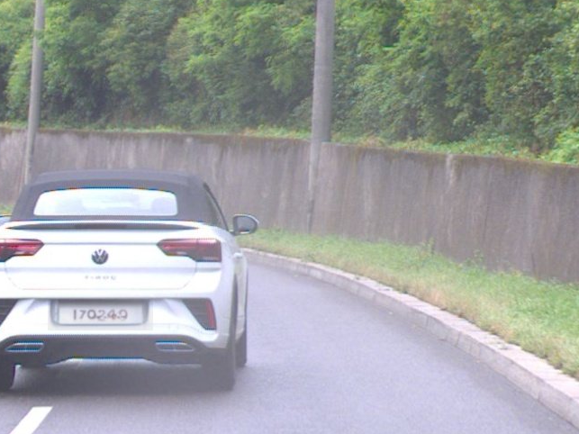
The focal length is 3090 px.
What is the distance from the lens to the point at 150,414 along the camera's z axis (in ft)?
62.2

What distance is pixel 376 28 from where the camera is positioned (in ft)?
208

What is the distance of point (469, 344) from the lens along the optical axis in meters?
26.6

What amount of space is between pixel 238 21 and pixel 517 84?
29.8 metres

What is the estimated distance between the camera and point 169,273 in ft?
65.8

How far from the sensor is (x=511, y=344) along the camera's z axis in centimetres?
2485

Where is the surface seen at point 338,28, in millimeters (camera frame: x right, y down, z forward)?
(980, -3783, 62323)

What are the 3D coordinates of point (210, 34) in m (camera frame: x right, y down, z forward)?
(-2.00, -4.59, 78.39)

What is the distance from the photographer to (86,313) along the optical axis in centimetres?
2001

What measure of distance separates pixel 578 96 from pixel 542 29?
7.97 feet

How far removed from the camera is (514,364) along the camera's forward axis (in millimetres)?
23880

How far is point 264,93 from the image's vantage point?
246ft

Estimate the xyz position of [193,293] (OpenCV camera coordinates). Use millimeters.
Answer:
(-620, 492, 20001)

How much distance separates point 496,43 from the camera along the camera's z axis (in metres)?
47.3
